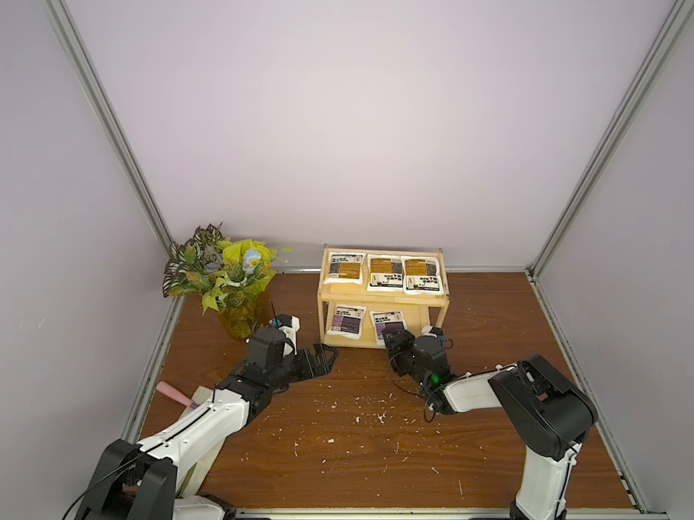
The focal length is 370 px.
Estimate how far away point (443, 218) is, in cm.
110.8
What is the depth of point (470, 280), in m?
1.242
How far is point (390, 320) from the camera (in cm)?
106.7
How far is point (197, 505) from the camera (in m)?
0.597
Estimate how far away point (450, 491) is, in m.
0.816
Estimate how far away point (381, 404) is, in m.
0.943
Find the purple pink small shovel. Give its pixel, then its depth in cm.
(173, 393), 94.6 cm
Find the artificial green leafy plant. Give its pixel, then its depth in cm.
(207, 264), 101.9 cm
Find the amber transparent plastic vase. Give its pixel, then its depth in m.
(241, 314), 1.079 m
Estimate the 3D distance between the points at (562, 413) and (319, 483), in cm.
52.8
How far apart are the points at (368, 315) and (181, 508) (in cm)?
68.7
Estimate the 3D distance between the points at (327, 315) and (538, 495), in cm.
67.0
